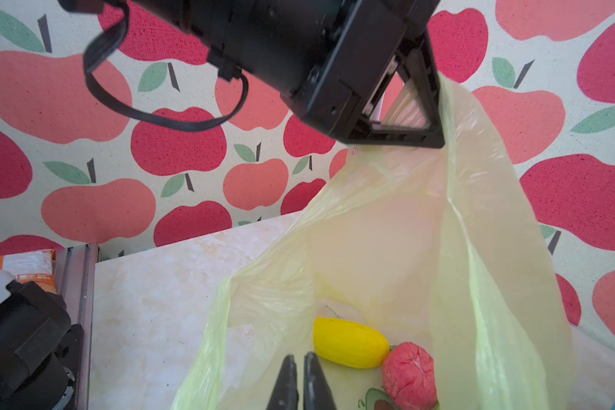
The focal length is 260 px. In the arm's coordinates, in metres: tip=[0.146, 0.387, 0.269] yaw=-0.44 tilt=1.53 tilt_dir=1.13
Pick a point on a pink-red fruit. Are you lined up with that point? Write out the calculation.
Pink-red fruit: at (410, 377)
Spot straight below the gripper: below the image
Offset right in the image ≈ 0.147 m
Offset up in the image ≈ 0.124 m
Image right, in the arm's axes = (cos(yaw), sin(yaw)) = (cos(-0.44), sin(-0.44)) = (0.905, -0.426)
Image up, in the arm's axes = (-sin(yaw), cos(yaw)) = (0.426, 0.905)
Move = offset right * image right + offset up * image up = 0.147 * (0.905, -0.426) + 0.124 * (0.426, 0.905) = (0.186, 0.050) m
Target = tip + move = (0.146, 0.387) + (0.186, 0.050) = (0.332, 0.437) m
Distance to move = sqrt(0.186^2 + 0.050^2) = 0.193 m
Lined up (within 0.02 m)? 0.193 >= 0.02, so no
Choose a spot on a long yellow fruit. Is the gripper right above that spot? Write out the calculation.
Long yellow fruit: at (349, 347)
Spot straight below the gripper: below the image
Offset right in the image ≈ 0.085 m
Offset up in the image ≈ 0.165 m
Image right, in the arm's axes = (cos(yaw), sin(yaw)) = (cos(-0.44), sin(-0.44)) = (0.905, -0.426)
Image up, in the arm's axes = (-sin(yaw), cos(yaw)) = (0.426, 0.905)
Move = offset right * image right + offset up * image up = 0.085 * (0.905, -0.426) + 0.165 * (0.426, 0.905) = (0.147, 0.113) m
Target = tip + move = (0.146, 0.387) + (0.147, 0.113) = (0.293, 0.500) m
Distance to move = sqrt(0.147^2 + 0.113^2) = 0.185 m
Lined up (within 0.02 m)? 0.185 >= 0.02, so no
